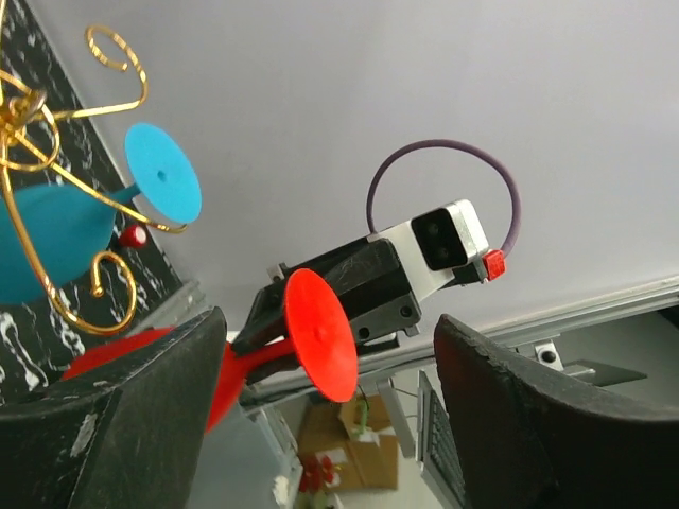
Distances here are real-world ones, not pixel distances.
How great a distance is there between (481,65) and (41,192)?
0.624 m

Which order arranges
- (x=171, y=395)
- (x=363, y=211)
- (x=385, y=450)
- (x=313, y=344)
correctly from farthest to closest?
(x=385, y=450) > (x=363, y=211) > (x=313, y=344) > (x=171, y=395)

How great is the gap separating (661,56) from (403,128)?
38.6cm

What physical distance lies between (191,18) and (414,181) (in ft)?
1.546

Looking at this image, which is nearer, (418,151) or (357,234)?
(418,151)

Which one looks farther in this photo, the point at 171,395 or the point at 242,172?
the point at 242,172

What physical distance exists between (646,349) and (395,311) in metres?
3.407

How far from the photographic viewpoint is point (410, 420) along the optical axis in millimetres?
920

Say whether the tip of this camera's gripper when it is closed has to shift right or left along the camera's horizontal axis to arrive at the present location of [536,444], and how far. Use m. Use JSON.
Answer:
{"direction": "right", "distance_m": 0.038}

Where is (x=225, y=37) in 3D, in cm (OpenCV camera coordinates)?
(-18.0, -37.2, 69.6)

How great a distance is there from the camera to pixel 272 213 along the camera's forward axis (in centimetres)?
80.3

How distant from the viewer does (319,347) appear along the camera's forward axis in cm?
21.6

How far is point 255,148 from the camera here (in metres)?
0.760

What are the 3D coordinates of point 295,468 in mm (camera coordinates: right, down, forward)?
(-94, 540, 1057)

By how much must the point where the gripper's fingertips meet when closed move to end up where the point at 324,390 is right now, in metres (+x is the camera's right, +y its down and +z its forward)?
(-0.002, 0.046, 0.052)

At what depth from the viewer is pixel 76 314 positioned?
0.591 metres

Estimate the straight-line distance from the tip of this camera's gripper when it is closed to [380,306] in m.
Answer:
0.136

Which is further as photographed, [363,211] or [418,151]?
[363,211]

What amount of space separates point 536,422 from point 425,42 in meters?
0.695

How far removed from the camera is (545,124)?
668 millimetres

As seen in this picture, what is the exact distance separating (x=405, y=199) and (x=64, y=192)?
558 millimetres

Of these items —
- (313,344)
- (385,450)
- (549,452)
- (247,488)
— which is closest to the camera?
(549,452)

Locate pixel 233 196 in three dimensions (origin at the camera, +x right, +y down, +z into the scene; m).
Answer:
(-0.189, -0.117, 0.802)

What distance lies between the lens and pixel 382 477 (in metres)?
2.462

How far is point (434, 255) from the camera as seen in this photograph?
294mm

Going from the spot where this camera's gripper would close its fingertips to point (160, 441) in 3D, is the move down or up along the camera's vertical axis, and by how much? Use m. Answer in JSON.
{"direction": "down", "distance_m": 0.024}

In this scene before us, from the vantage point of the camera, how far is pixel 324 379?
0.673ft
